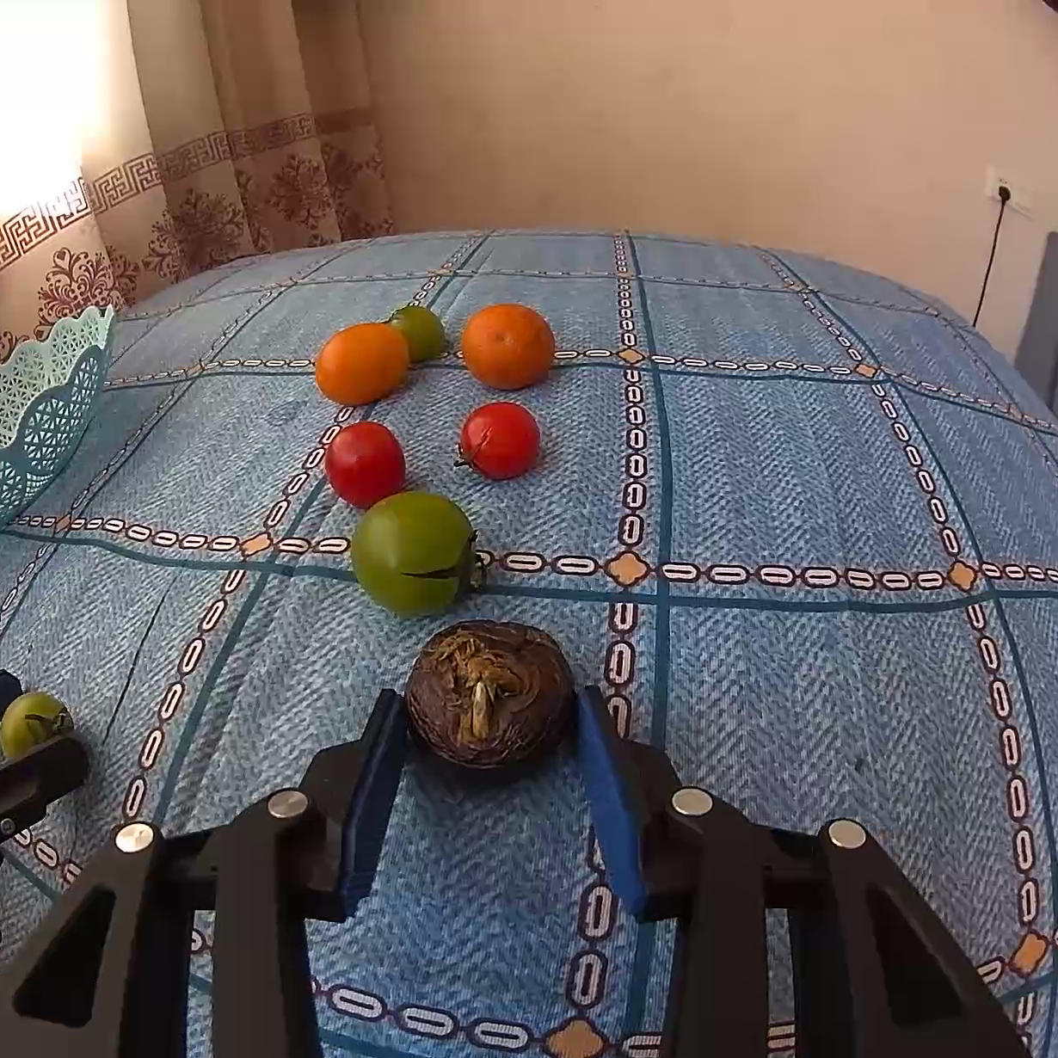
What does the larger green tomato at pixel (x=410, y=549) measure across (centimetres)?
3.3 centimetres
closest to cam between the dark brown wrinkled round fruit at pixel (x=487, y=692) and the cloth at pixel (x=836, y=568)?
the dark brown wrinkled round fruit
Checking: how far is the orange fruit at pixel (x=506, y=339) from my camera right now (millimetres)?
205 millimetres
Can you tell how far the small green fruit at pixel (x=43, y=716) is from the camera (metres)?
0.113 metres
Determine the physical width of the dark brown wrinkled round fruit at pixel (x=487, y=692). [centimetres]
3.7 centimetres
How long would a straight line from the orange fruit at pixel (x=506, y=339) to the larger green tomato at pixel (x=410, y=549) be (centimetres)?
11.7 centimetres
